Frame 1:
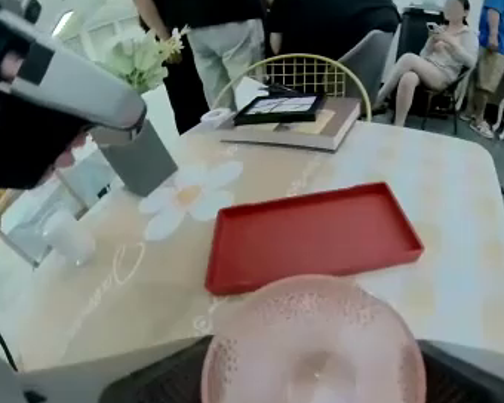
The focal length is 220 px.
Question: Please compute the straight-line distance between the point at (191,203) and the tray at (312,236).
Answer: The Euclidean distance from the point at (191,203) to the tray at (312,236) measures 18.3 centimeters.

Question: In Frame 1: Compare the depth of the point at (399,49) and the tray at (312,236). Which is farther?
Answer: When the point at (399,49) and the tray at (312,236) are compared by camera distance, the farther is the point at (399,49).

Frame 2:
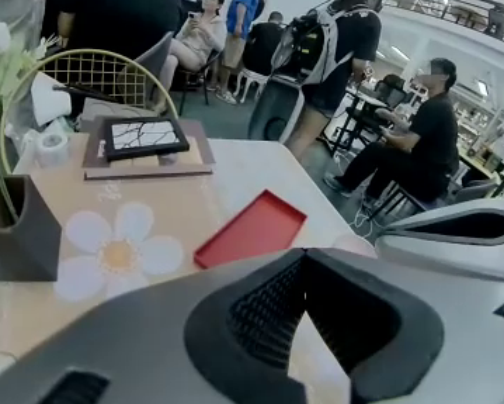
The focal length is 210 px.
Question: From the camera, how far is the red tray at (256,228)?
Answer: The red tray at (256,228) has a depth from the camera of 37.1 centimeters.

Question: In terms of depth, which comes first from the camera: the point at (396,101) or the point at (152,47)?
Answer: In this photo, of the point at (396,101) and the point at (152,47), the one closer to the camera is the point at (152,47).

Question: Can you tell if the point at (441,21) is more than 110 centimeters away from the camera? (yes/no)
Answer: yes

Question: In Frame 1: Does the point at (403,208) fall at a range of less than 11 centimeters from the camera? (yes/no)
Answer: no

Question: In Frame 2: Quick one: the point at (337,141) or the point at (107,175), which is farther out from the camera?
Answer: Given the point at (107,175) and the point at (337,141), the farther one from the lens is the point at (337,141).

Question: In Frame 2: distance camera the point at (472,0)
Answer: The depth of the point at (472,0) is 137.9 centimeters.

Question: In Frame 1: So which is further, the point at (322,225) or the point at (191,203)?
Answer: Of the two, the point at (322,225) and the point at (191,203), the farther is the point at (191,203).

